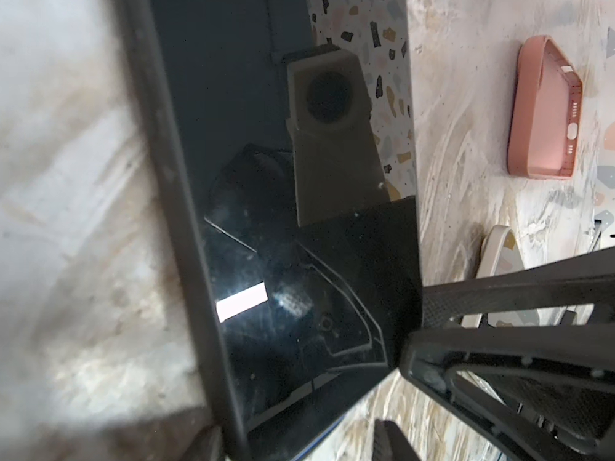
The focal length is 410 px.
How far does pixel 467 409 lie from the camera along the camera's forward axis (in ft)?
0.419

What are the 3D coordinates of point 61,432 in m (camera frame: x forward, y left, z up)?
(0.072, 0.043, -0.033)

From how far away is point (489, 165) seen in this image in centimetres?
22.0

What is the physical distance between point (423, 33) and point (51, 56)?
127mm

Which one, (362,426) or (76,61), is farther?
(362,426)

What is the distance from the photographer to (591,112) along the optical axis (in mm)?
437

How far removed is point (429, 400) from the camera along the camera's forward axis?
0.194 metres

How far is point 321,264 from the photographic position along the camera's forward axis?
0.107 meters

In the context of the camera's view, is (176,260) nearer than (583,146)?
Yes

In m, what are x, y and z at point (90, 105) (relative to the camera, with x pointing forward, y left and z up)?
(0.068, 0.036, 0.020)

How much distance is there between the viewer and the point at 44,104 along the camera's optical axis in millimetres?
63

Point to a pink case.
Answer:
(545, 107)

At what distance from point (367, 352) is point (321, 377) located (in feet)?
0.059

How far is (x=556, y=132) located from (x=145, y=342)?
1.086 feet

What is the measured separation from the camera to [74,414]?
7.3cm

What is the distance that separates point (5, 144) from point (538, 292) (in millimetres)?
139

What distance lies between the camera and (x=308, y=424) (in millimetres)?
110
